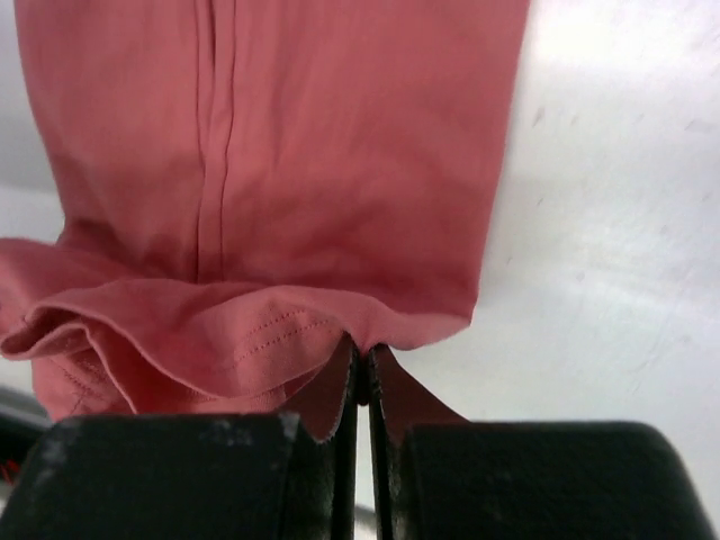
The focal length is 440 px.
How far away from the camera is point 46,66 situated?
225 millimetres

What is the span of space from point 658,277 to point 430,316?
4.15 inches

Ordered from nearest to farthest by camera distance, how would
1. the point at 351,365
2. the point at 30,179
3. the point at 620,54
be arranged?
the point at 351,365
the point at 620,54
the point at 30,179

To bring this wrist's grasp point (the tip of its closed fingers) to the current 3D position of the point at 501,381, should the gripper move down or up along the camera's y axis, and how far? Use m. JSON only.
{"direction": "down", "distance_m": 0.039}

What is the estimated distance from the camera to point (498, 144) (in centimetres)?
18.8

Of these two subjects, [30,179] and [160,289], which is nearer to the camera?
[160,289]

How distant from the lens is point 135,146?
0.226 metres

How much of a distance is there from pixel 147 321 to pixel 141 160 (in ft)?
0.316

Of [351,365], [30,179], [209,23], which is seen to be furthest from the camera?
[30,179]

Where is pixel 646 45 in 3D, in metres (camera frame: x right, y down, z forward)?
(0.108, -0.090, 0.170)

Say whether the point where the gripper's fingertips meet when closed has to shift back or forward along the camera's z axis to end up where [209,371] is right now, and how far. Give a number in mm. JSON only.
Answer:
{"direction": "forward", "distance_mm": 33}

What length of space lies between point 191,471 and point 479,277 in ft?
0.635

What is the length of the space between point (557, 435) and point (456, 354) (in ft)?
0.696

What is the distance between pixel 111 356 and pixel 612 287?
224 mm

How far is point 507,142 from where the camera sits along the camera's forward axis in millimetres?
195

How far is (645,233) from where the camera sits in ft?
0.637

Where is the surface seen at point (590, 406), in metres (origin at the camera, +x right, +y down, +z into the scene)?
(0.117, 0.068, 0.232)

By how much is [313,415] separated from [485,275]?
0.157m

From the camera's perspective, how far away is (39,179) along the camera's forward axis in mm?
270

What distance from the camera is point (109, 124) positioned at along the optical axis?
0.227m

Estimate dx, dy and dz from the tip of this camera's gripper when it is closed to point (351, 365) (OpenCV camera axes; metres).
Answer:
(-0.003, 0.005, -0.035)

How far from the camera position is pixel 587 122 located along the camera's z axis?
184 millimetres

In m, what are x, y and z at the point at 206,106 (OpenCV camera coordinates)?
(-0.078, -0.082, 0.212)

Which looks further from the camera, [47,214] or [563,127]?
[47,214]

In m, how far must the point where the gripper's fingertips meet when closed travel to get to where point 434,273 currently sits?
0.071

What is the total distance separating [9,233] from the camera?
29.3cm
